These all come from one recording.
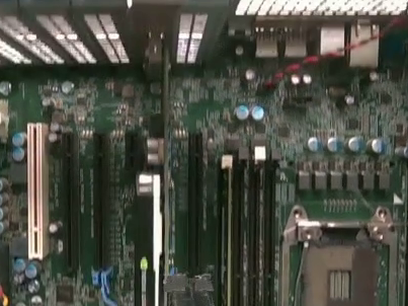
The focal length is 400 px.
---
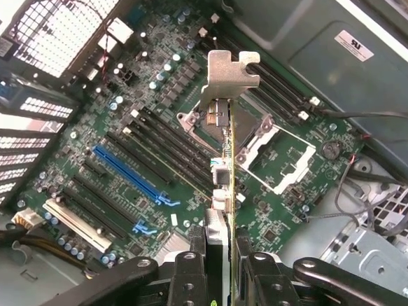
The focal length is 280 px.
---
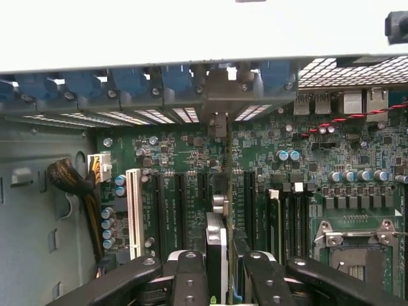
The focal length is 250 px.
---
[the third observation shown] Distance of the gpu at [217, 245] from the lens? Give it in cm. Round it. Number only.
13

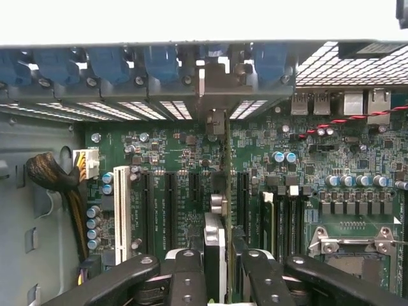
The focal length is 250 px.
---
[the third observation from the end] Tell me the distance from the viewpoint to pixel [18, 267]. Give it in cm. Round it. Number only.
26

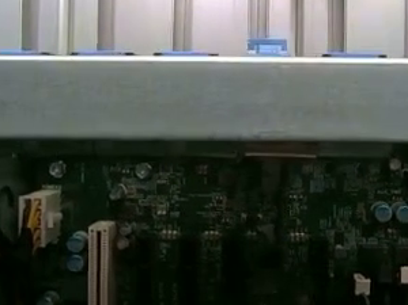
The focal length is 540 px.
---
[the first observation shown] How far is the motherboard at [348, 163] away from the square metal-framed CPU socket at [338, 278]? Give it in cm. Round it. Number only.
8

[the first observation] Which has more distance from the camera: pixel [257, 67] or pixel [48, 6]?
pixel [257, 67]

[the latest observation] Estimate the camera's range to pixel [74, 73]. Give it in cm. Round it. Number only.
11

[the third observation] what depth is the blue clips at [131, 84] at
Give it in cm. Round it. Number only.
10

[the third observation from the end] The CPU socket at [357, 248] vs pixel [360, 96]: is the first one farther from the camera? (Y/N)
Y.

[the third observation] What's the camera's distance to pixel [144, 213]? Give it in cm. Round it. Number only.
23

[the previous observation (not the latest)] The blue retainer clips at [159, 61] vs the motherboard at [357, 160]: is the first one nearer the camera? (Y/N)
Y.

